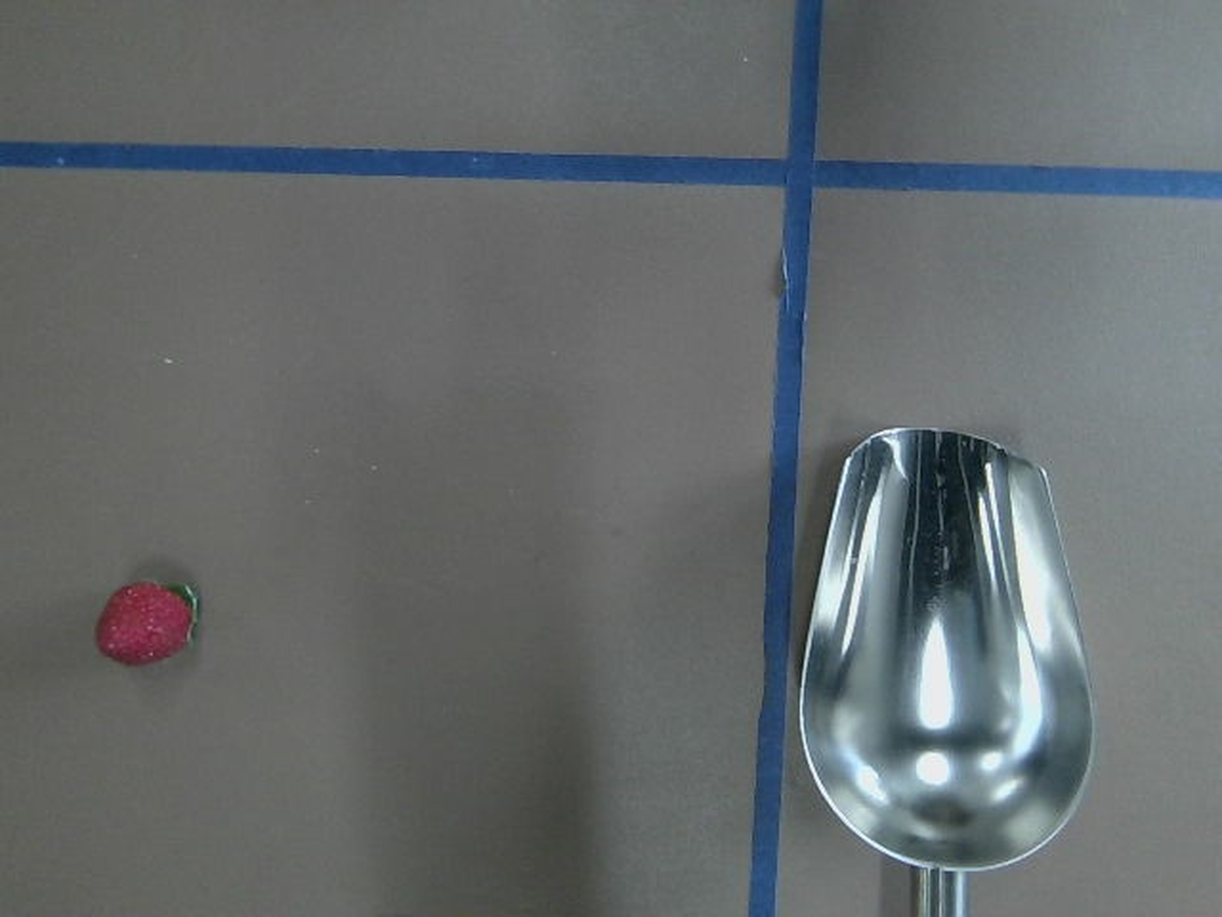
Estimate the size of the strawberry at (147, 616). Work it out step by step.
True span ≈ 3.1 cm
Edges: (147, 581), (147, 663)
Apparent span = 663 - 581 = 82 px
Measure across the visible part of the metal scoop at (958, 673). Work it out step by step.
True span ≈ 9.8 cm
Edges: (804, 673), (1087, 673)
Apparent span = 1087 - 804 = 283 px
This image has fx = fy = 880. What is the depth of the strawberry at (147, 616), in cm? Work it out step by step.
Distance from the camera = focal length × true span / apparent span = 880 × 3.1 / 82 = 33.3 cm
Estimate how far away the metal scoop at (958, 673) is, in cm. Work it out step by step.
Distance from the camera = focal length × true span / apparent span = 880 × 9.8 / 283 = 30.5 cm
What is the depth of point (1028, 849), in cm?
29.7
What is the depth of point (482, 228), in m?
0.339
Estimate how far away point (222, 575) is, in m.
0.349
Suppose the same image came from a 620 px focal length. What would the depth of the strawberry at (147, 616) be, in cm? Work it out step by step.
Distance from the camera = focal length × true span / apparent span = 620 × 3.1 / 82 = 23.4 cm
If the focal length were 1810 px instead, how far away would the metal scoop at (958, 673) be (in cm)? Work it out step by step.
Distance from the camera = focal length × true span / apparent span = 1810 × 9.8 / 283 = 62.7 cm
